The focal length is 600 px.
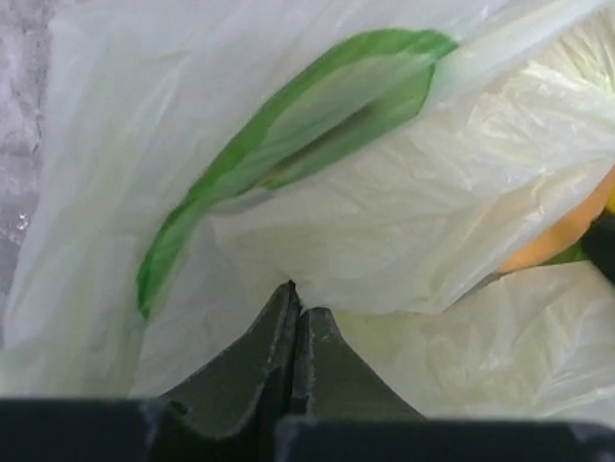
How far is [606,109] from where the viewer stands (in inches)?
4.91

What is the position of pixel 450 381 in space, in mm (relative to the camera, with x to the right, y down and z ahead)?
(38, 40, 158)

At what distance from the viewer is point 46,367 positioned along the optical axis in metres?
0.19

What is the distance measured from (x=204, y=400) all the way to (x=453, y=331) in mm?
91

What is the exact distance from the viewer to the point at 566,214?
13.8cm

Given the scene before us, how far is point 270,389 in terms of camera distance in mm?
84

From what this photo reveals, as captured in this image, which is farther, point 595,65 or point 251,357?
point 595,65

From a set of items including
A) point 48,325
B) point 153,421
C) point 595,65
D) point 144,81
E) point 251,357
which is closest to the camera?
point 153,421

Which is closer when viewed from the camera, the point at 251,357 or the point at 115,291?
the point at 251,357

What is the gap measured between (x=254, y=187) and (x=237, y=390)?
65mm

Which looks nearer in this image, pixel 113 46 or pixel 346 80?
pixel 346 80

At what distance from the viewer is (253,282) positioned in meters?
0.15

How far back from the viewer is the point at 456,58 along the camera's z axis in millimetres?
119

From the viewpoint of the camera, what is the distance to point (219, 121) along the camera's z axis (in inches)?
5.50

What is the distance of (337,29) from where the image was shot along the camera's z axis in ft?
0.41

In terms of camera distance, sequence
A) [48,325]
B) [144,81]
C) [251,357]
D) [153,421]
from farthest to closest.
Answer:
1. [48,325]
2. [144,81]
3. [251,357]
4. [153,421]

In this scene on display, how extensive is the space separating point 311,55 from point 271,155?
0.02 metres

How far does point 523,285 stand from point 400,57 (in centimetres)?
6.9

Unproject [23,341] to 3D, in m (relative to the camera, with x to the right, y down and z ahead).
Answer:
(-0.088, 0.035, 0.188)

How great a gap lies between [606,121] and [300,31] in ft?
0.23

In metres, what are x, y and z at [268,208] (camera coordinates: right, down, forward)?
(-0.009, -0.005, 0.138)

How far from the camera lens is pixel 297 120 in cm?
13.0

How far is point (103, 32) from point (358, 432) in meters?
0.17
